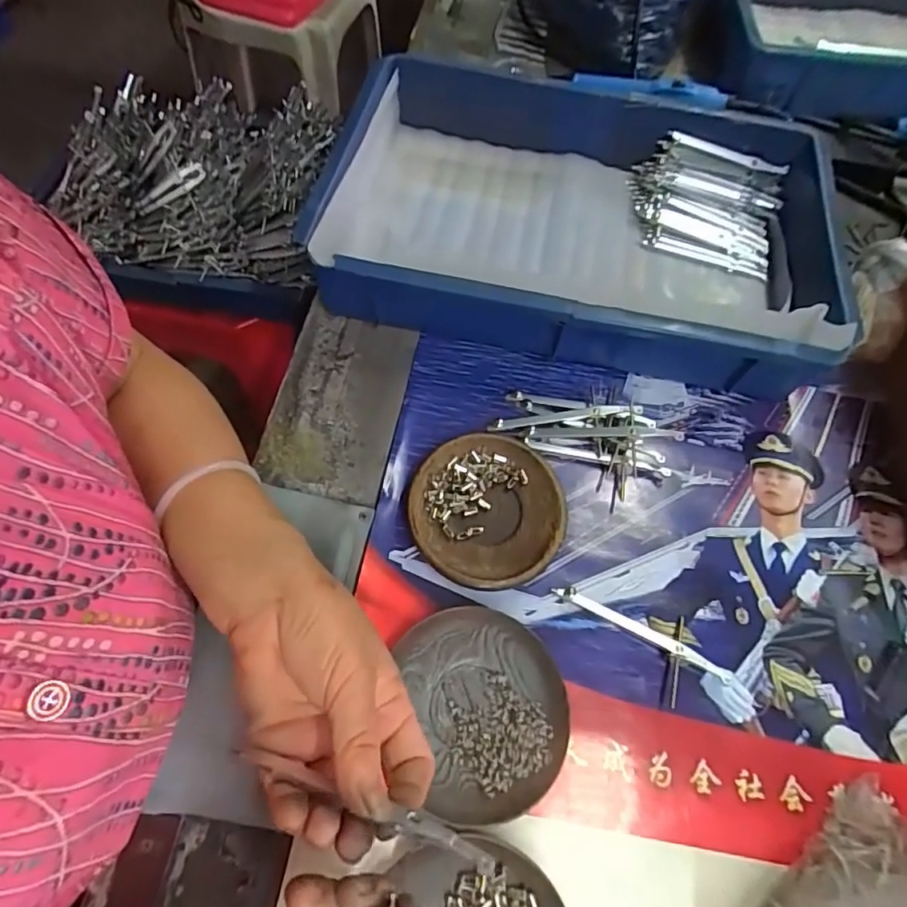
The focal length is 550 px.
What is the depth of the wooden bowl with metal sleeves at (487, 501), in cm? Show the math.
Edge pixels: (406, 510), (568, 511)
True size ≈ 11.7 cm
Size in the image = sqrt((568 - 406)^2 + (511 - 510)^2) = 162 px
Distance from the camera = focal length * true size / size in the image = 550 * 11.7 / 162 = 39.7 cm
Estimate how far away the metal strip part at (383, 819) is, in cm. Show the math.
Edge pixels: (247, 749), (495, 861)
True size ≈ 11.8 cm
Size in the image = sqrt((495 - 247)^2 + (861 - 749)^2) = 272 px
Distance from the camera = focal length * true size / size in the image = 550 * 11.8 / 272 = 23.9 cm
